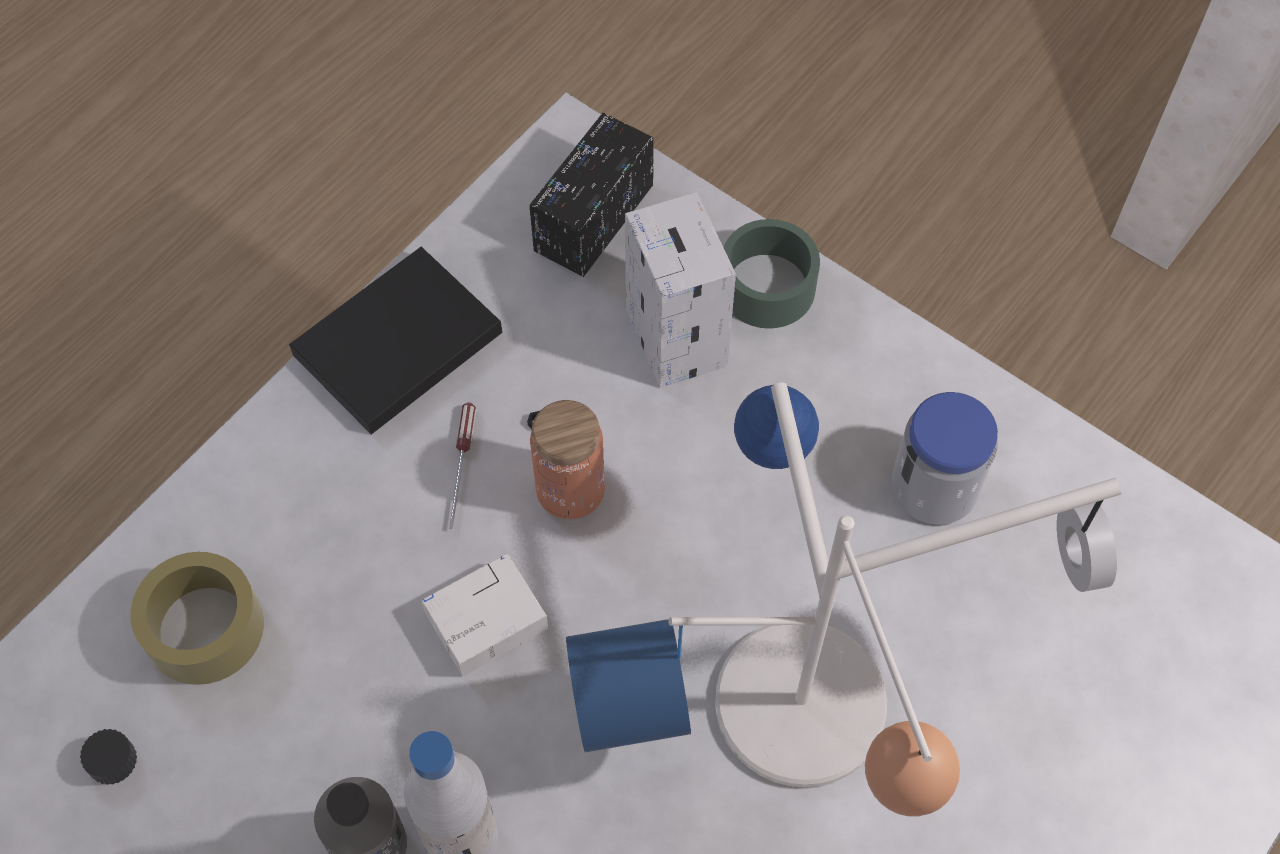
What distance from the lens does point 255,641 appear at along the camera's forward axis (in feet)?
4.76

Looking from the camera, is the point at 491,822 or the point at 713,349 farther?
the point at 713,349

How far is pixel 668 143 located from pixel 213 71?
0.76 metres

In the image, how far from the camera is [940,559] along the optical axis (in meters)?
1.50

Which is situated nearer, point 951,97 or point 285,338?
point 285,338

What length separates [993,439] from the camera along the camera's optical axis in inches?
56.29

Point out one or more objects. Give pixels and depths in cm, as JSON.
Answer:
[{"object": "screwdriver", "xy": [463, 445], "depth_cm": 154.0}]

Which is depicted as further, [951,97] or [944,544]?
[951,97]

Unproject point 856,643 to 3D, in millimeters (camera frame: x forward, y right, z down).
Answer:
(1449, 185, 185)

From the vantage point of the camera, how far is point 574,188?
5.234ft

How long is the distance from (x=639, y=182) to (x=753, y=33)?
124.6cm

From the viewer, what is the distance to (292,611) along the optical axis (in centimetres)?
147.7

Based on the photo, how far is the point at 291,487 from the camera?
60.38 inches

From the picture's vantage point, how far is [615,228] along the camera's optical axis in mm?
1654

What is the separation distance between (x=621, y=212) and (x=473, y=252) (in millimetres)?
149

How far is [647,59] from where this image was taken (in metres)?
2.79

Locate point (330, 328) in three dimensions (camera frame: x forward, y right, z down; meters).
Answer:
(1.587, -0.289, -0.092)

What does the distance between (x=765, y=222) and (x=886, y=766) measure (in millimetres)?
727
